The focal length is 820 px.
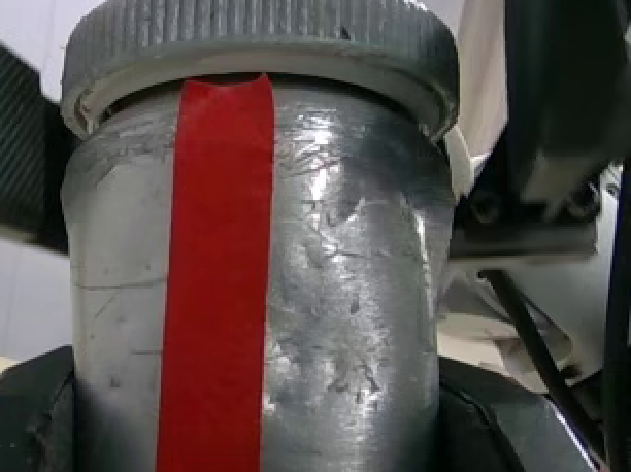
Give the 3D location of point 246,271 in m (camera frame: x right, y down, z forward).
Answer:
(-0.007, 0.003, 0.079)

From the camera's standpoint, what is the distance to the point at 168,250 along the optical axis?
8.0cm

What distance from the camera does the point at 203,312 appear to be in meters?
0.077

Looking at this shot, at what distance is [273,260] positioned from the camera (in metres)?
0.079

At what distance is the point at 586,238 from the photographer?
0.131 m

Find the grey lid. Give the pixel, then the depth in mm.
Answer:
(260,31), 86 mm

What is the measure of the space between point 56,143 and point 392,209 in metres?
0.049

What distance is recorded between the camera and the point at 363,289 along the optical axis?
8.2cm

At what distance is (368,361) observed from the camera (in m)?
0.079

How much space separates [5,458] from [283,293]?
3.0 centimetres

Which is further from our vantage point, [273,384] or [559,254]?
[559,254]

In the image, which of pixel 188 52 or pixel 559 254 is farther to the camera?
pixel 559 254

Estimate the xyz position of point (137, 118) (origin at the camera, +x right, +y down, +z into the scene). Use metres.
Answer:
(-0.019, -0.013, 0.089)

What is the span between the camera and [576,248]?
5.22 inches

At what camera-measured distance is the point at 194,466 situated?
7.2cm

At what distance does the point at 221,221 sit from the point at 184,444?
0.022m
